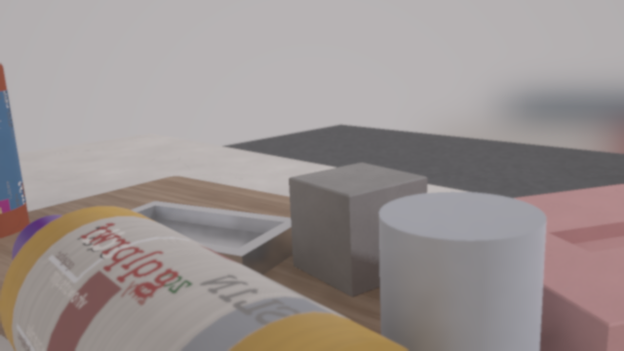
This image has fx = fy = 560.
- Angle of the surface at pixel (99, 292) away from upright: 55°
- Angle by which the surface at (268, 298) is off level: 11°
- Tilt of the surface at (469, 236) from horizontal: 1°
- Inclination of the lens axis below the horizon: 13°
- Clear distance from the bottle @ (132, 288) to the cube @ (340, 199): 2.7 inches
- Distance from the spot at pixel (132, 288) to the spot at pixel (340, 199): 4.8 inches
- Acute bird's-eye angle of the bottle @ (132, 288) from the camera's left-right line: 51°
